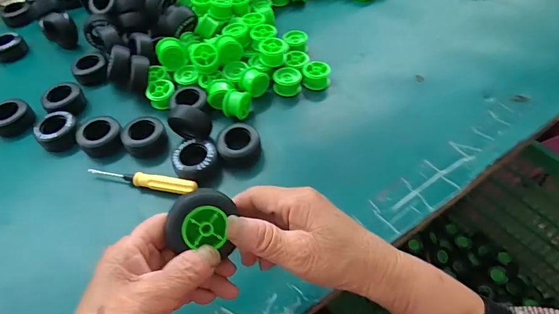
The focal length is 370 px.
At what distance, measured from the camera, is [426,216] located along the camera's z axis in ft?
1.16

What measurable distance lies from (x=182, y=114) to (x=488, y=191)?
2.620ft

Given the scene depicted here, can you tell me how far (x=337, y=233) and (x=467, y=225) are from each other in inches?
36.62

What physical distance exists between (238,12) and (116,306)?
45.7 cm

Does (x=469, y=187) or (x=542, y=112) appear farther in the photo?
(x=542, y=112)

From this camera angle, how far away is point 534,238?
2.839ft

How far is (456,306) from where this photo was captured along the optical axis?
22.9 cm

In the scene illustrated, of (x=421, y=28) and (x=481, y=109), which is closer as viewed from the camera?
(x=481, y=109)

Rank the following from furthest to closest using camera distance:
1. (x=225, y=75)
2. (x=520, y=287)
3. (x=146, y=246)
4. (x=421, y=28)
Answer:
1. (x=520, y=287)
2. (x=421, y=28)
3. (x=225, y=75)
4. (x=146, y=246)

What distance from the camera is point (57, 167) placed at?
1.413 ft

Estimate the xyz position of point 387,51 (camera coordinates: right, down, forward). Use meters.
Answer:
(0.152, -0.148, 0.517)

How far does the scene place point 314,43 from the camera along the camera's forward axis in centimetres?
53.1

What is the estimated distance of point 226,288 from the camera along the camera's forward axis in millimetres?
258

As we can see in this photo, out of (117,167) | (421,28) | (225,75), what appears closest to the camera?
(117,167)

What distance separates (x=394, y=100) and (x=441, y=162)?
0.10 m

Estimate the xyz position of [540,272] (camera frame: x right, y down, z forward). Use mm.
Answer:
(632, 279, 900)

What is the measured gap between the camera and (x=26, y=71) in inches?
22.27

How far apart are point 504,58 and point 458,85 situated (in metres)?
0.09

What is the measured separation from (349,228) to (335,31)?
1.252 ft

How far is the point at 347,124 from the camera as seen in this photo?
1.450ft

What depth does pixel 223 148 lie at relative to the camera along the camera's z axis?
39.7 cm

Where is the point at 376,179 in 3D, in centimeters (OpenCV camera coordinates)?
(10.1, 2.3, 38.7)

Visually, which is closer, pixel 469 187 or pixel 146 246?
pixel 146 246
